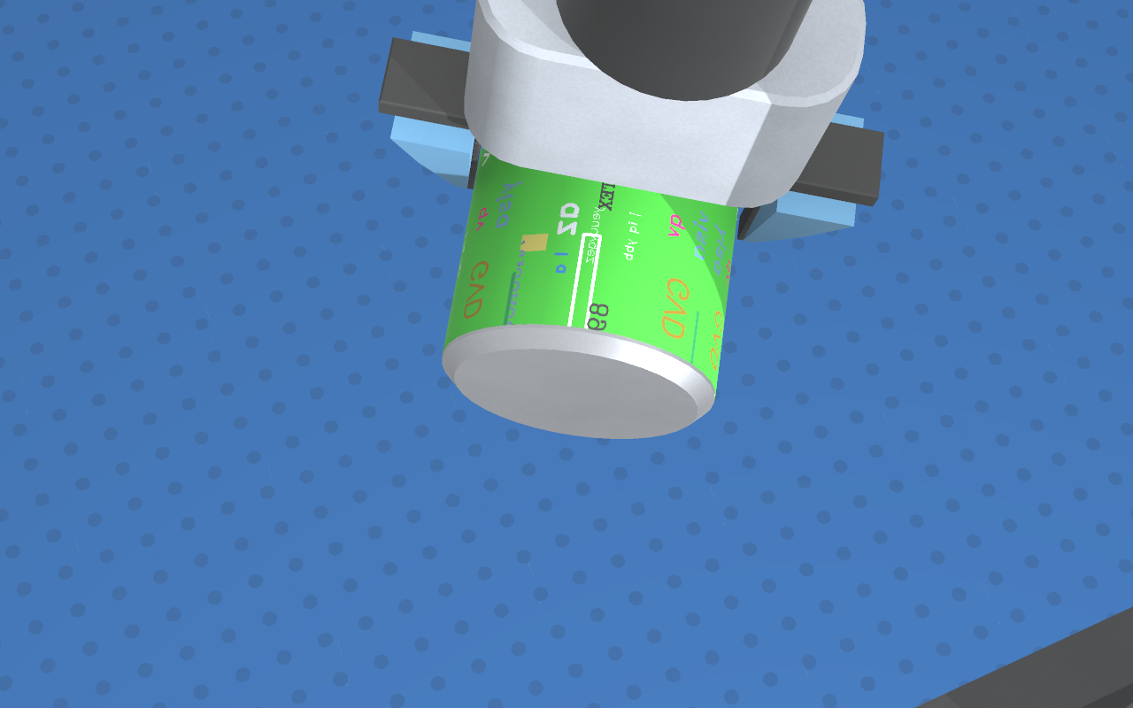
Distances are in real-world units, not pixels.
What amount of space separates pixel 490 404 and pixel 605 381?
0.143 ft

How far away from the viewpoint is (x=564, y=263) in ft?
1.318

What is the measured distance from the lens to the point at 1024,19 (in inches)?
67.71

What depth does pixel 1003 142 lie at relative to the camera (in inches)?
64.89

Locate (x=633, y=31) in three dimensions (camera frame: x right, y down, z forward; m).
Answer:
(0.013, -0.064, 0.314)

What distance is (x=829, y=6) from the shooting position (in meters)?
0.349

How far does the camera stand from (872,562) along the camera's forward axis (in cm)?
144.3

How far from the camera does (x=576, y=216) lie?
1.333 feet

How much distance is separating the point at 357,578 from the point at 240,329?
280 millimetres

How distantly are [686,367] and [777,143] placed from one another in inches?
2.84

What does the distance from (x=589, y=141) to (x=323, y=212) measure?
1.260 meters

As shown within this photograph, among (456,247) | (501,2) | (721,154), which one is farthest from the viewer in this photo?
(456,247)

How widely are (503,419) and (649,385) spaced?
3.590 feet

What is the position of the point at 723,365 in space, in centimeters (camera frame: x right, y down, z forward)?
(15.1, 1.1, 152.9)

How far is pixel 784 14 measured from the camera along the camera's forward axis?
311 millimetres

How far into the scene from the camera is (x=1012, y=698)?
18.61 inches

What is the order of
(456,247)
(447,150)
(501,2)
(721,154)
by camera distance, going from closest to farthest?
1. (501,2)
2. (721,154)
3. (447,150)
4. (456,247)

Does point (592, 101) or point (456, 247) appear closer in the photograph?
point (592, 101)

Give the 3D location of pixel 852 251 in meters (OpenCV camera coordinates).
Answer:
(0.285, -0.102, 1.588)

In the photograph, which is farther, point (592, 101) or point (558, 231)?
point (558, 231)

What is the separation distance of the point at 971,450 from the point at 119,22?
3.237 feet

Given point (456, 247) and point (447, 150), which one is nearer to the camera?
point (447, 150)

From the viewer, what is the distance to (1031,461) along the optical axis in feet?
4.886
